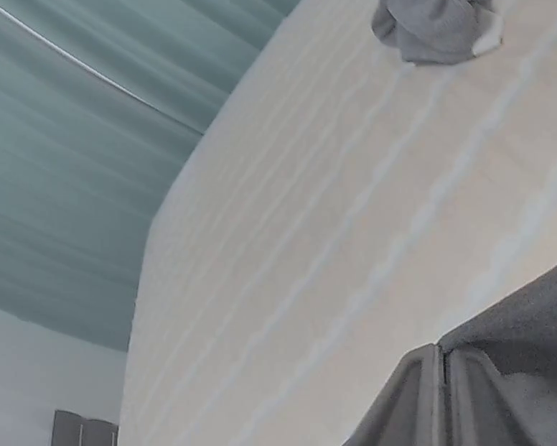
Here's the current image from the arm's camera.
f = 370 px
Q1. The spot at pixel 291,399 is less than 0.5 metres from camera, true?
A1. yes

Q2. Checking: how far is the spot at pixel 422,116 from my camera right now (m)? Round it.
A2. 0.30 metres

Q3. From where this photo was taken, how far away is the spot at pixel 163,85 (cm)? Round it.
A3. 155 centimetres

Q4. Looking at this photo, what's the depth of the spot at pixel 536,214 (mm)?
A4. 173 millimetres

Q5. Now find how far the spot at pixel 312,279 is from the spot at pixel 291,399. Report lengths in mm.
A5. 111 millimetres

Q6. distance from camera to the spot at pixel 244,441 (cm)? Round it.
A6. 39 centimetres

